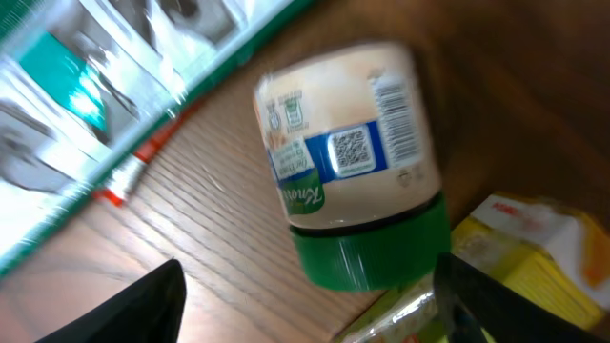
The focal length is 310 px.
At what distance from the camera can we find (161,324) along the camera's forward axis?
0.083 meters

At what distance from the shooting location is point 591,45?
16.5 centimetres

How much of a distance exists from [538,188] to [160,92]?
0.202 meters

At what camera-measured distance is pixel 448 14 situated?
0.162 m

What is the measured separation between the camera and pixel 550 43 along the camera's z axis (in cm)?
16.4

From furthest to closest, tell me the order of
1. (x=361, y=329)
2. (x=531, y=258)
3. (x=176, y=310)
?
(x=361, y=329) → (x=531, y=258) → (x=176, y=310)

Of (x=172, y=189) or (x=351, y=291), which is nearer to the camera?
(x=351, y=291)

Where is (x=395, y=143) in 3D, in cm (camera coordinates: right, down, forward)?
(3.1, -0.9, 10.2)

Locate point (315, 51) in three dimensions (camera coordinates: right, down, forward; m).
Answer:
(0.007, -0.062, 0.162)

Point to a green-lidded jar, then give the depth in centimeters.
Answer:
(348, 181), 10.3 centimeters

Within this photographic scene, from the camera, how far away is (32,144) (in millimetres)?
137

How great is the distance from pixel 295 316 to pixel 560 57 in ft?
0.667

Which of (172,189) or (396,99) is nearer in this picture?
(396,99)

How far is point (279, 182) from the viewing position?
11.6cm

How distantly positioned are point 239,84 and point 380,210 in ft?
0.334

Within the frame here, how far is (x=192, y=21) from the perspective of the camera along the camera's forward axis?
12.5 cm

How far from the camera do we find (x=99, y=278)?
0.171 m

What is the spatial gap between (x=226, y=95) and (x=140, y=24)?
5.0cm
